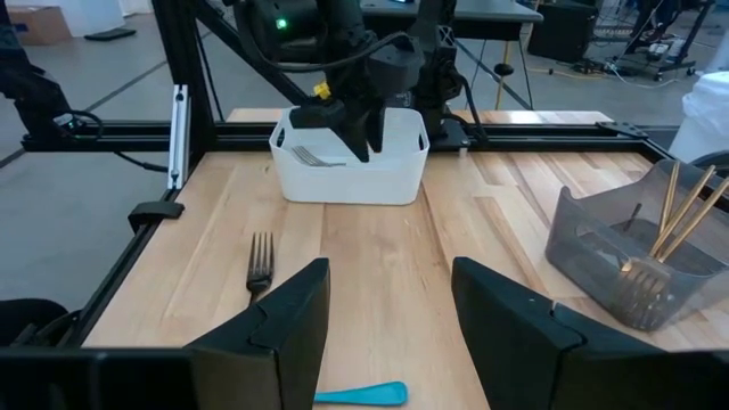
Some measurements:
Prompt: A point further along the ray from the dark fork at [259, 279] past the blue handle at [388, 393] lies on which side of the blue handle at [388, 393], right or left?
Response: Right

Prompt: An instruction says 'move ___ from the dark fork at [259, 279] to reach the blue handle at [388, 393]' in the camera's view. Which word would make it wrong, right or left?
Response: Left

